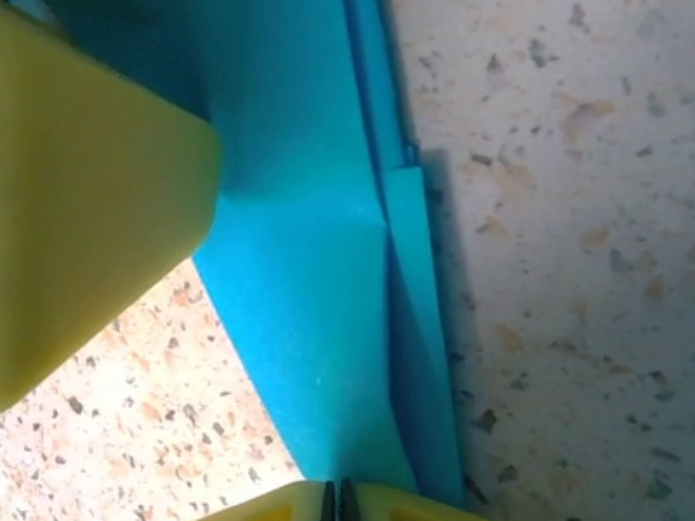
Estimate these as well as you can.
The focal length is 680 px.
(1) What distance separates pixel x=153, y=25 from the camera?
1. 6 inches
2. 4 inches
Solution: 2
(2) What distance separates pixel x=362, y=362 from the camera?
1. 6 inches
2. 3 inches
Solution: 2
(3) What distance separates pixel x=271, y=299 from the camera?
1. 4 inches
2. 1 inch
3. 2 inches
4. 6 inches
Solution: 1
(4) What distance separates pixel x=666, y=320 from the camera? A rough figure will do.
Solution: 3 inches
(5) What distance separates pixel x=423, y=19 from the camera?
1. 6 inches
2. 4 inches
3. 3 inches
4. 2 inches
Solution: 3
